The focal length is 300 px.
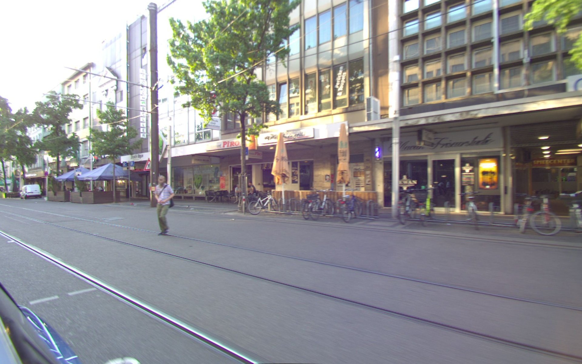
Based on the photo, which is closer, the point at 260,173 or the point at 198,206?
the point at 198,206

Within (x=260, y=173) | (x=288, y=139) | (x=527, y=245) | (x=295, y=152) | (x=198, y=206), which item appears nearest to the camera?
(x=527, y=245)

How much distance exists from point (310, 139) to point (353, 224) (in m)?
5.20

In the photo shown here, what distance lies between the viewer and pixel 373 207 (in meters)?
11.3

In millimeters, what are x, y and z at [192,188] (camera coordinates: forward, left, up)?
(26488, 8210, -623)

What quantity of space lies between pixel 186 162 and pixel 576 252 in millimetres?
24348

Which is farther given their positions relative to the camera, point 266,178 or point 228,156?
point 266,178

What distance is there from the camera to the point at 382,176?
47.6ft

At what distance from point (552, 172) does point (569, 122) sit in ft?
60.1

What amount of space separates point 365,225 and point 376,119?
220 inches

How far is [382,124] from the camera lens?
1179 centimetres

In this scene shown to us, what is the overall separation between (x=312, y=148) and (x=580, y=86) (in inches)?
428

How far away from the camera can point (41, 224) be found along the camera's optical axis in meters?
12.7

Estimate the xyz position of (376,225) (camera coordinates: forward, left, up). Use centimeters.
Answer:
(983, -294, -139)

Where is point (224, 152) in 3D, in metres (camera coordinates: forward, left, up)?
(19.80, 4.04, 1.80)

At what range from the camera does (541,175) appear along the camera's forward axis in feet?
82.3

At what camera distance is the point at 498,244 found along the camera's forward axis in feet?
22.2

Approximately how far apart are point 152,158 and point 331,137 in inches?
473

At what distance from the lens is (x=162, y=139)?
2216cm

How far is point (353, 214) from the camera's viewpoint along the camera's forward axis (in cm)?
1057

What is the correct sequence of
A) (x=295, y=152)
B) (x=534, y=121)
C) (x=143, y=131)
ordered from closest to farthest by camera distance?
1. (x=534, y=121)
2. (x=295, y=152)
3. (x=143, y=131)

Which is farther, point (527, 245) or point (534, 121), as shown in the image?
point (534, 121)

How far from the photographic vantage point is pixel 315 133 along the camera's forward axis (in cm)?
1371
